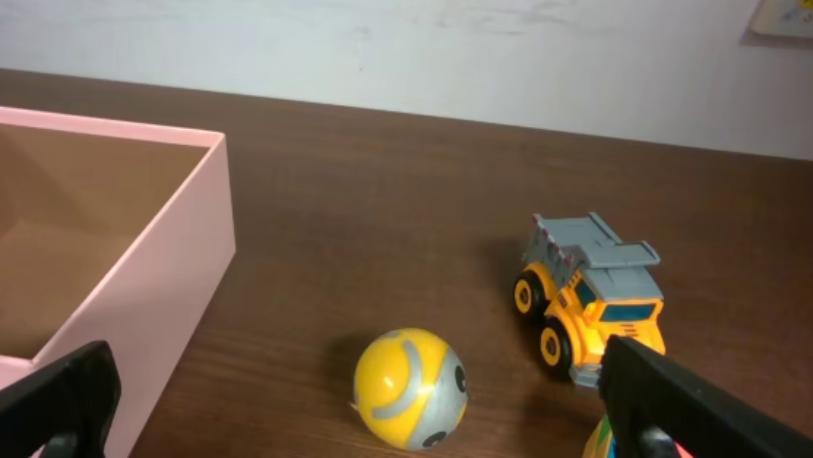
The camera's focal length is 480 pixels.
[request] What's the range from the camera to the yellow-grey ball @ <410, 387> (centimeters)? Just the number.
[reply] 22.1
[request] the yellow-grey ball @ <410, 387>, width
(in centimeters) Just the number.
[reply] 5.6
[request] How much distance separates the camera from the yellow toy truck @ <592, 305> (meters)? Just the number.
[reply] 0.262
